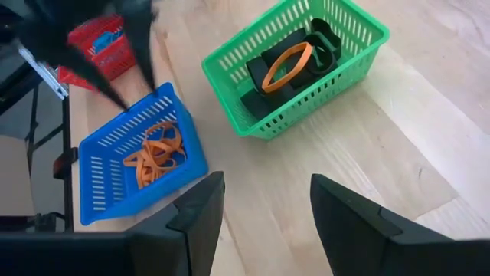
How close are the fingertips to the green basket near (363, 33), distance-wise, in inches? 7.4
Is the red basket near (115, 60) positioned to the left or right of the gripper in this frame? left
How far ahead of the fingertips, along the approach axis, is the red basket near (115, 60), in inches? 12.8
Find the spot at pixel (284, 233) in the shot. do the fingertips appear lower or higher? higher
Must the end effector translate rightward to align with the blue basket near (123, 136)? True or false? false
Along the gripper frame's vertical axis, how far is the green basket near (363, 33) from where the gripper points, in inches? up by 2.7
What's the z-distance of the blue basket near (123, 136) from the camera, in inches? 12.9
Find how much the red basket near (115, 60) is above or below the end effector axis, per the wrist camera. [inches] up by 1.4
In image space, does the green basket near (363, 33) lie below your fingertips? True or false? false
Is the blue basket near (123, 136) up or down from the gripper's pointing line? down
